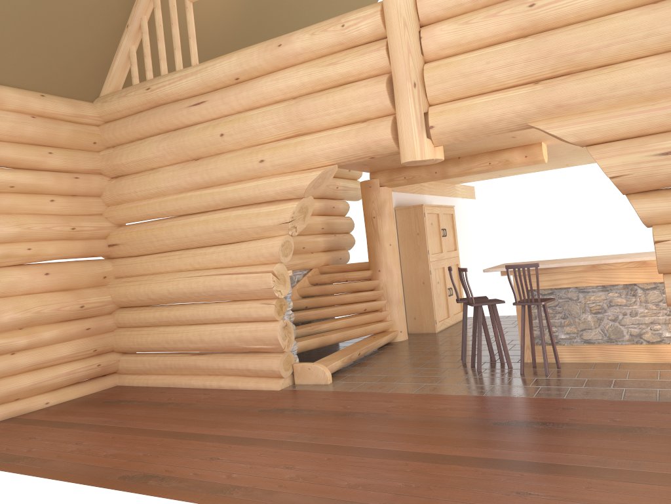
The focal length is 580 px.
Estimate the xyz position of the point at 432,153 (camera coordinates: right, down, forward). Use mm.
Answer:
(1065, -1080, 6405)

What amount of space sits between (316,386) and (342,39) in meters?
4.30

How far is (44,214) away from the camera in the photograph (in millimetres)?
8256

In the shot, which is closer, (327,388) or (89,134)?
(327,388)

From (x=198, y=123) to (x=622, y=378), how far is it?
246 inches

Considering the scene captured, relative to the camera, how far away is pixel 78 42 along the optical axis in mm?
8292

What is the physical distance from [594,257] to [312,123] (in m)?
4.12

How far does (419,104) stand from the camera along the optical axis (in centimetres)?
635

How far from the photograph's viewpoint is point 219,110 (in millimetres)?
7886

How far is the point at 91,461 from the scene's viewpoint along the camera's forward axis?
539 cm

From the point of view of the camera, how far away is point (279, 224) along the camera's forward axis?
24.6 ft

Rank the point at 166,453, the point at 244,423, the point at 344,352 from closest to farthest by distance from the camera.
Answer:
the point at 166,453
the point at 244,423
the point at 344,352

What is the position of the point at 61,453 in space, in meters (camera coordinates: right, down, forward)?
(-2.70, 1.99, 5.74)

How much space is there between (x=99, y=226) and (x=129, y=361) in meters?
2.13

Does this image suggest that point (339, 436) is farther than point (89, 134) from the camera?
No

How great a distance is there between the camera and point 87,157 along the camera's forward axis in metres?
8.79

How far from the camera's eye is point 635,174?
17.5 feet

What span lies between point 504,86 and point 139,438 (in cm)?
523

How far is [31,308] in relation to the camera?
782cm

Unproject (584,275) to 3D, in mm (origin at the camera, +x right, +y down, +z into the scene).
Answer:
(3075, 288, 7184)

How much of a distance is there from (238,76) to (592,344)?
5708 mm

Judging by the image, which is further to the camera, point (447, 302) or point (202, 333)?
point (447, 302)

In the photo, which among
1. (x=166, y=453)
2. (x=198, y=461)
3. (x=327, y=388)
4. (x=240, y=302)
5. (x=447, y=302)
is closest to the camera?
(x=198, y=461)
